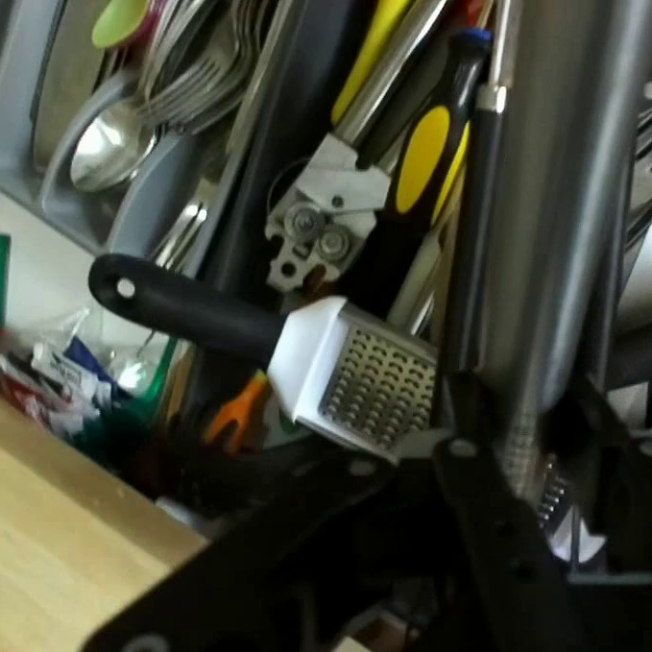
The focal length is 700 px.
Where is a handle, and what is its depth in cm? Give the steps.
Location: (157, 299)
Opposite edges: (90, 272), (275, 344)
Size in pixels = sqrt((275 - 90)^2 + (344 - 272)^2) = 199 px
True size: about 8.7 cm
Depth = focal length * true size / size in pixels = 700 * 8.7 / 199 = 30.6 cm
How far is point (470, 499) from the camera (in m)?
0.105
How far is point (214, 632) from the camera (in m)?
0.085
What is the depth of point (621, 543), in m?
0.126
